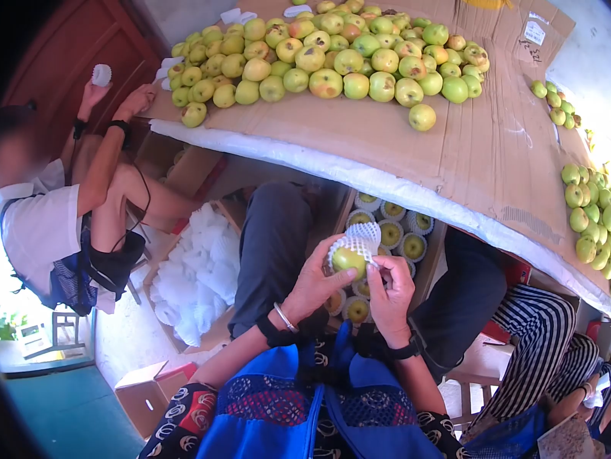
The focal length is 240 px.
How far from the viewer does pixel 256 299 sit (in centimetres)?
37.6

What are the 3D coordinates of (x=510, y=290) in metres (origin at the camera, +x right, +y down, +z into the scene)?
(0.590, 0.176, 0.466)

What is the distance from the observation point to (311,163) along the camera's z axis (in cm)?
43.5

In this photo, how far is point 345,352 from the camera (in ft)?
1.075

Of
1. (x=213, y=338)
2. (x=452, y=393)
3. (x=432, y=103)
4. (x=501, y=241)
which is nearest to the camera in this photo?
(x=501, y=241)

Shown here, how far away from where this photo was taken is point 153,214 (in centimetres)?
66.5

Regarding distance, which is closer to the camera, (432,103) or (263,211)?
(263,211)

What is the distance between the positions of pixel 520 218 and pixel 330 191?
60.7 centimetres

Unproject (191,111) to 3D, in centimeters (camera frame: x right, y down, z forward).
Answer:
(-27.6, -27.5, 45.5)

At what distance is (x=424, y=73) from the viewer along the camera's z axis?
36.8 centimetres

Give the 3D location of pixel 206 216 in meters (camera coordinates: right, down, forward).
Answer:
(-0.269, -0.036, 0.597)

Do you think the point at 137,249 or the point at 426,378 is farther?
the point at 137,249

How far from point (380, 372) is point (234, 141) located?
1.685 feet

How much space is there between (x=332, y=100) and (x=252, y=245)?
34.9 centimetres

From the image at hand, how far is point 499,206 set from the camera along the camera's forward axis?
349 millimetres

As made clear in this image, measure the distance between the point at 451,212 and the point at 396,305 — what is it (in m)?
0.216

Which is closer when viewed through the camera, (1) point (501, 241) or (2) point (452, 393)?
(1) point (501, 241)

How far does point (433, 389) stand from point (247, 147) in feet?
1.874

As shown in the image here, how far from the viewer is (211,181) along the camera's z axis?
91.8cm

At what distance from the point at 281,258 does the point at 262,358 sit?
15.6cm

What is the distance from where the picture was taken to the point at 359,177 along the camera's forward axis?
419 mm

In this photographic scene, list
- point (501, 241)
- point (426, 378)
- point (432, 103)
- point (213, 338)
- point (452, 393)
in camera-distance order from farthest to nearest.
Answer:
1. point (452, 393)
2. point (213, 338)
3. point (432, 103)
4. point (501, 241)
5. point (426, 378)

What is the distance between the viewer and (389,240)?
63.6 centimetres
